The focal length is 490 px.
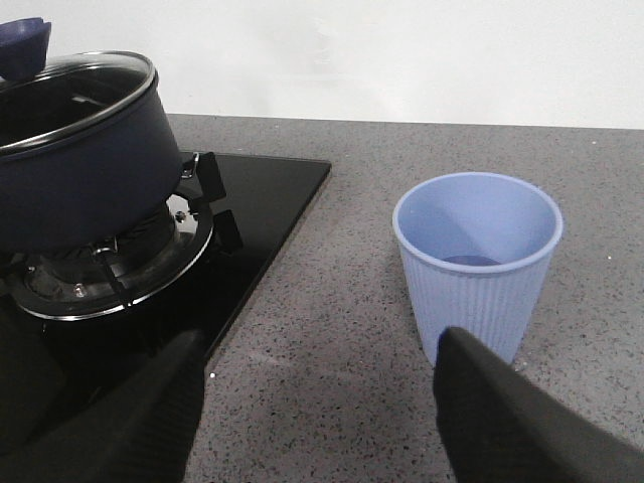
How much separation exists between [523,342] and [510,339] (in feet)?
0.177

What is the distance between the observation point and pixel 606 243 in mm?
375

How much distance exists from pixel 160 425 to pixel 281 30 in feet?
1.762

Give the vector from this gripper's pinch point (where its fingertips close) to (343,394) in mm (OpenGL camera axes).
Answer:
(10, -70, -189)

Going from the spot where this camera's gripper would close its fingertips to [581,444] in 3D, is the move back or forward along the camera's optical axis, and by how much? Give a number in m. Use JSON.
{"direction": "back", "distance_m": 0.048}

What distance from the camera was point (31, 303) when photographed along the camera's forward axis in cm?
39.0

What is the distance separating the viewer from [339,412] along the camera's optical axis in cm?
29.7

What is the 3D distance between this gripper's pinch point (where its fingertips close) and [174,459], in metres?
0.039

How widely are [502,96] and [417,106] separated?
9.1 centimetres

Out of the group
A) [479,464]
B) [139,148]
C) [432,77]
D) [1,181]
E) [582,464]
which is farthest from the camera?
[432,77]

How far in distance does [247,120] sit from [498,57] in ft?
1.018

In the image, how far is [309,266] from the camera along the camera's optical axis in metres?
0.404

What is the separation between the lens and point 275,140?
58.1 cm

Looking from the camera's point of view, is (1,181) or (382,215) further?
(382,215)

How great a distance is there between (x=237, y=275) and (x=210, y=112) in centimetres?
33.8

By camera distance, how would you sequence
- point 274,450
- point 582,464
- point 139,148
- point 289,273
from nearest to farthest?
1. point 582,464
2. point 274,450
3. point 139,148
4. point 289,273

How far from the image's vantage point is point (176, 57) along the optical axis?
0.622 metres

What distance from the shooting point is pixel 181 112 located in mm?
675

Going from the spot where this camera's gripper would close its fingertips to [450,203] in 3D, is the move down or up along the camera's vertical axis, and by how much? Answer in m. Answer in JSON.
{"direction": "up", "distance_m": 0.048}

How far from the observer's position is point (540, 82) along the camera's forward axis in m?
0.497

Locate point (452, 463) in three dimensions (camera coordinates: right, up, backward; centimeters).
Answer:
(2.7, -5.0, -10.7)

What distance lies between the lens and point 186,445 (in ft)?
0.332

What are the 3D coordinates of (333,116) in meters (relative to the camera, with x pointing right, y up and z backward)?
(0.010, 0.140, -0.602)

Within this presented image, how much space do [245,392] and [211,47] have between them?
1.435 feet

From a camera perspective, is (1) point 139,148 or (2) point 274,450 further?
(1) point 139,148

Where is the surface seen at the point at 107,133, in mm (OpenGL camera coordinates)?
(-142, 63, -321)

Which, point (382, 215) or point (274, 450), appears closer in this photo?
point (274, 450)
